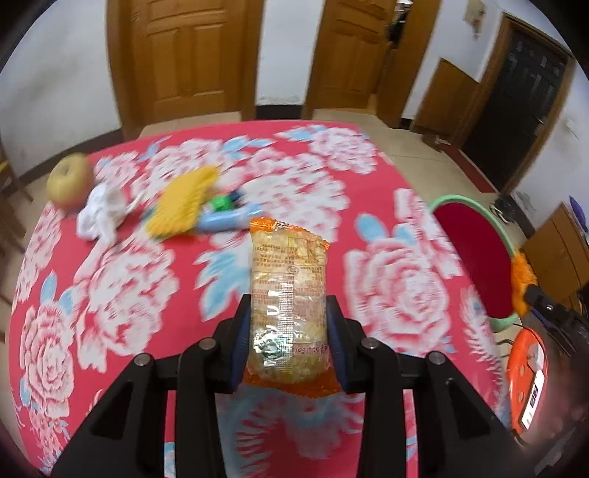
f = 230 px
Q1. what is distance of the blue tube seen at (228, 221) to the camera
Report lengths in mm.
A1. Looks like 187 mm.

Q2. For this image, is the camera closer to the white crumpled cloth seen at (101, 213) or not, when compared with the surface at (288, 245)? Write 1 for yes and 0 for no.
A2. 0

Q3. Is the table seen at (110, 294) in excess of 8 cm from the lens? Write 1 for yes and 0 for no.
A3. 1

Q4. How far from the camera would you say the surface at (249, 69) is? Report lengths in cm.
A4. The camera is 111.3 cm from the surface at (249, 69).

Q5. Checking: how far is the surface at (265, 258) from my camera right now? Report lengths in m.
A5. It's roughly 0.120 m from the lens.

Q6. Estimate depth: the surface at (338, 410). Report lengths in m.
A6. Maybe 0.122 m.

